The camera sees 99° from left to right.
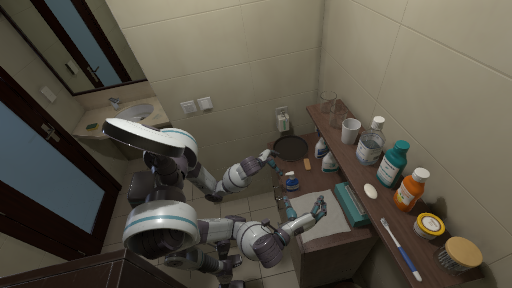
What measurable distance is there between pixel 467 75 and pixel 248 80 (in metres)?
1.063

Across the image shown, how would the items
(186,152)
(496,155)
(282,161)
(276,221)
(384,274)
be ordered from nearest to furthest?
(496,155) < (186,152) < (384,274) < (282,161) < (276,221)

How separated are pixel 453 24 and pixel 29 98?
8.449 feet

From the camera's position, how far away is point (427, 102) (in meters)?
0.675

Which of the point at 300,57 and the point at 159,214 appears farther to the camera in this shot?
the point at 300,57

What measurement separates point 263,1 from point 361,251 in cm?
146.7

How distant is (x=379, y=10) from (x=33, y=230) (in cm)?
242.1

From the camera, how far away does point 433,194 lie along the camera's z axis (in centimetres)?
73.2

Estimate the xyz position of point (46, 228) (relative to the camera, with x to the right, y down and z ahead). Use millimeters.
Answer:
(-1575, 635, 1664)

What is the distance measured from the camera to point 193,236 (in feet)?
2.444

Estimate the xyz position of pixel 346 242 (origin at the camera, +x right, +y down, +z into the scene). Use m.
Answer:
(0.461, 0.502, 1.128)

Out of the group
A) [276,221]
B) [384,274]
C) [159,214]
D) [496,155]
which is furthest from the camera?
[276,221]

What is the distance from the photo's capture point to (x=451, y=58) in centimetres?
57.2

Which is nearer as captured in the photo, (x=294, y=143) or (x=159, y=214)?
(x=159, y=214)

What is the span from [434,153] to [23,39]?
2.863 meters

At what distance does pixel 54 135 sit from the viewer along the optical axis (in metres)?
1.910

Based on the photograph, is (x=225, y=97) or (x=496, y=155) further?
(x=225, y=97)

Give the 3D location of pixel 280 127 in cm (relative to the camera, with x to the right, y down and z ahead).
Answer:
(18.2, -12.3, 164.8)

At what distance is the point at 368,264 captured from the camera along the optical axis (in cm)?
136.8

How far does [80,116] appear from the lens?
7.456 feet

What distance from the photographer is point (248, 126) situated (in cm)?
167.7

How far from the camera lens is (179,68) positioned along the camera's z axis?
128.0cm

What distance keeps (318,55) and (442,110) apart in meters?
0.887
